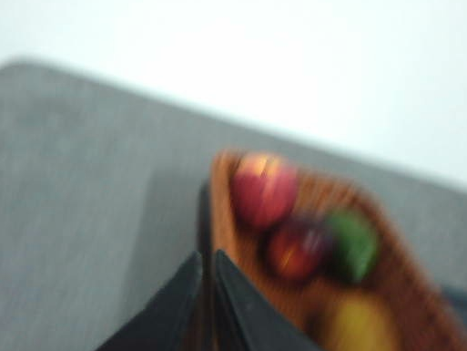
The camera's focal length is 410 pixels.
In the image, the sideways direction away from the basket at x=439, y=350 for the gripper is left.
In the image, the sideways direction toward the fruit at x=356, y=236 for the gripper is right.
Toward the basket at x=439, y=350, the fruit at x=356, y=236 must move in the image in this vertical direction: down.
